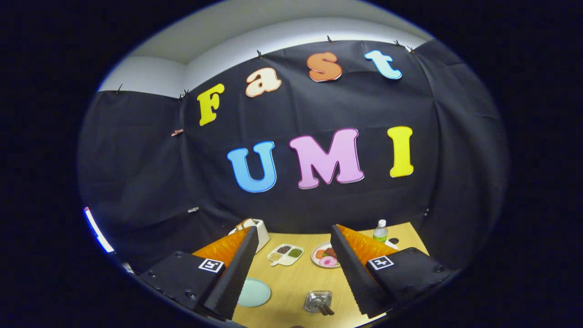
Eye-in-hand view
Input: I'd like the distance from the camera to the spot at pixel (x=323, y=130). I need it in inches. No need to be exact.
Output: Somewhere near 30 inches.
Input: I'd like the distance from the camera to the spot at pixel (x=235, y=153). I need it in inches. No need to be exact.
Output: Somewhere near 35 inches.
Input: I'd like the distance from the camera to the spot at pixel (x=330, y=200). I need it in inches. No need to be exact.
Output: Somewhere near 32 inches.
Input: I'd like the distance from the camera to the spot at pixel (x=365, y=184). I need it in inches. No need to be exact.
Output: Somewhere near 29 inches.
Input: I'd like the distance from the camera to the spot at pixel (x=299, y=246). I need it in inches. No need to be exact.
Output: Somewhere near 28 inches.
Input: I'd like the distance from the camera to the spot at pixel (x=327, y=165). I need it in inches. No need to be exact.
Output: Somewhere near 31 inches.
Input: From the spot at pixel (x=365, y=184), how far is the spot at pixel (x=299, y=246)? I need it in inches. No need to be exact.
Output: Just about 21 inches.
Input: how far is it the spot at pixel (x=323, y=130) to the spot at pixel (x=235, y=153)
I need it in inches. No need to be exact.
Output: It comes to 22 inches.
